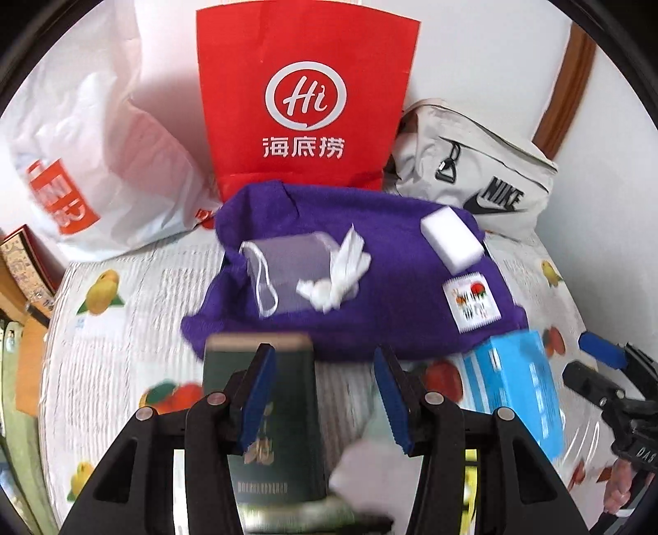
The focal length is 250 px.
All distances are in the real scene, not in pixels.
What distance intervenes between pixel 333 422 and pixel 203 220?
28.7 cm

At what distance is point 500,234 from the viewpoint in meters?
0.38

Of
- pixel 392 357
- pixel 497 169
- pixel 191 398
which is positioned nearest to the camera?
pixel 392 357

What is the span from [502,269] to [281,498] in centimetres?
40.5

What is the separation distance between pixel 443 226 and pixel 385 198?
0.286 feet

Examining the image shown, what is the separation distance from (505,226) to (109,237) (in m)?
0.58

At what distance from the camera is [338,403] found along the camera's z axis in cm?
20.8

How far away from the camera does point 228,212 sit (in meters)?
0.26

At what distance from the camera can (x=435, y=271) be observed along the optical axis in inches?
11.73

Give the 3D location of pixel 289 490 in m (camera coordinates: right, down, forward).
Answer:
(-0.021, 0.125, 0.116)

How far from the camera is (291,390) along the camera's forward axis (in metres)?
0.15

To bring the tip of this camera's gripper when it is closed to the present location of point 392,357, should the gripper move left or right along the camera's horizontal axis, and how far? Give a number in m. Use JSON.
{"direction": "right", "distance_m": 0.029}

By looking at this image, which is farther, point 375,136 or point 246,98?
point 375,136

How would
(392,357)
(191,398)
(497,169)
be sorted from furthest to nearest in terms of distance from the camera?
(497,169) → (191,398) → (392,357)

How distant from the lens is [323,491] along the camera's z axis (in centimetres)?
12.2

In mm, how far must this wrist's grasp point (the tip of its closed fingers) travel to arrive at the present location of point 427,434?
74

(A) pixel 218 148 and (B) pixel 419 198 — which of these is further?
(B) pixel 419 198

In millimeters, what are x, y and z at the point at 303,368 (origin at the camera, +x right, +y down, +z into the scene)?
(-14, 56, 163)

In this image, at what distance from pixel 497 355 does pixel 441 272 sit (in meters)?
0.14

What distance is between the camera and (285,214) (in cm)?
31.0

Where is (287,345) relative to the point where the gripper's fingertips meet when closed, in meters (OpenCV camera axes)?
(-0.025, 0.006, 0.039)

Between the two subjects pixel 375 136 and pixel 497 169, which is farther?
pixel 497 169

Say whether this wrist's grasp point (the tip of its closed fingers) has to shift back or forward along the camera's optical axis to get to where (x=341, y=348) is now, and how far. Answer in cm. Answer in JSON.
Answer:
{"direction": "forward", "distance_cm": 7.4}

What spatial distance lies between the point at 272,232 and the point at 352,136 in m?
0.15

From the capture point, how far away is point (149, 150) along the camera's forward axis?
0.19 meters

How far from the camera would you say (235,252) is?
23.5 cm

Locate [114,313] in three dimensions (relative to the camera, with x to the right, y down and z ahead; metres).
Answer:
(-0.243, 0.033, 0.217)
